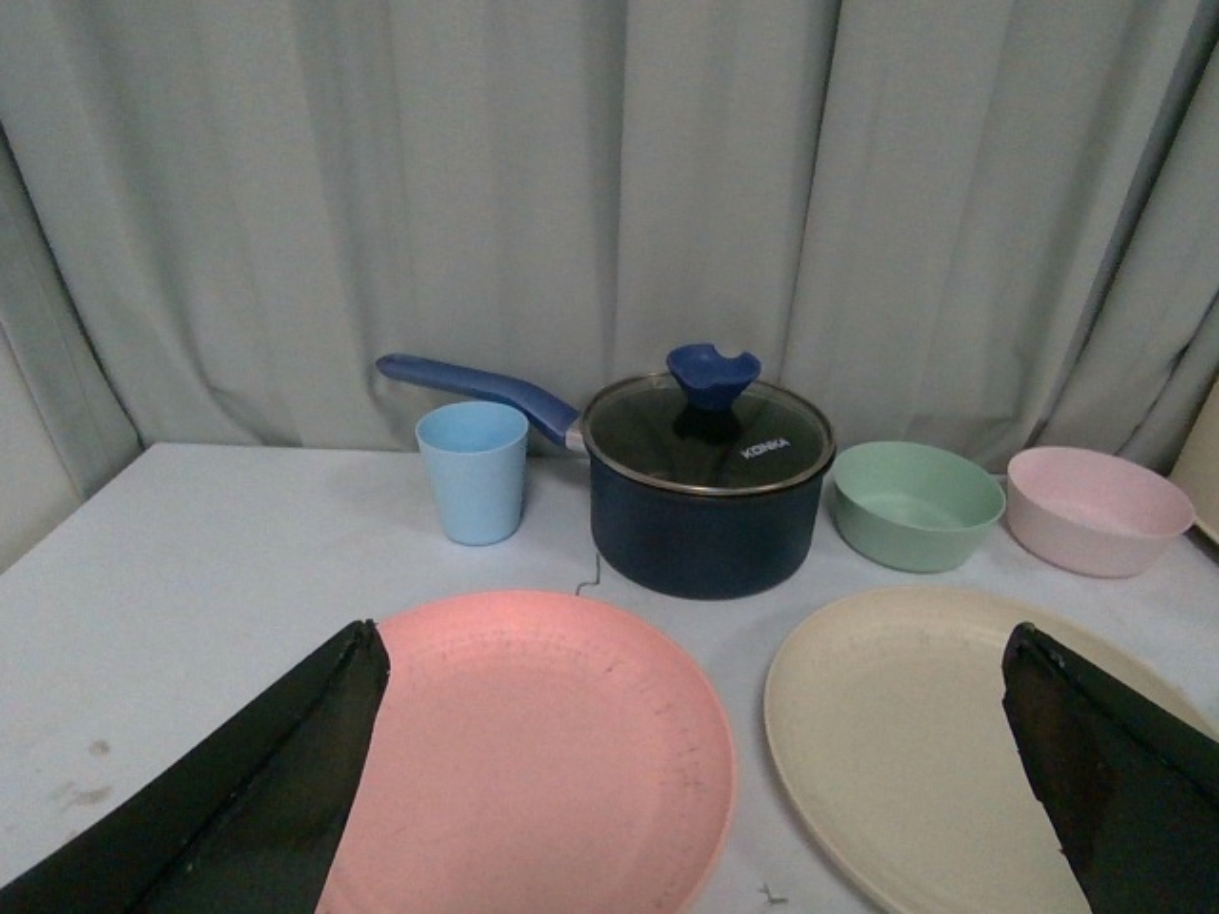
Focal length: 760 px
the blue cup length: 10.3 cm
width (the blue cup): 6.5 cm
width of the green bowl in scene: 11.5 cm
the cream plate located at [886, 722] → the blue cup located at [488, 427] length: 32.5 cm
the cream plate located at [886, 722] range from camera: 40.6 cm
